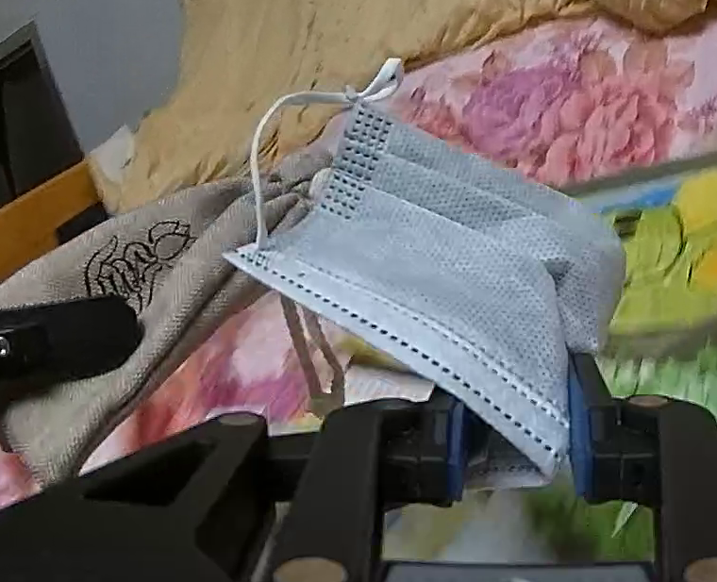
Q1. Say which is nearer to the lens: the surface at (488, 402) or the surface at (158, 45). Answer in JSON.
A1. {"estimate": "surface at (488, 402)"}

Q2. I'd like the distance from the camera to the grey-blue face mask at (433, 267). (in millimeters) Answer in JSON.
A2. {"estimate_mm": 139}

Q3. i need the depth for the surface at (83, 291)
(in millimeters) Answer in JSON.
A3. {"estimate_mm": 208}

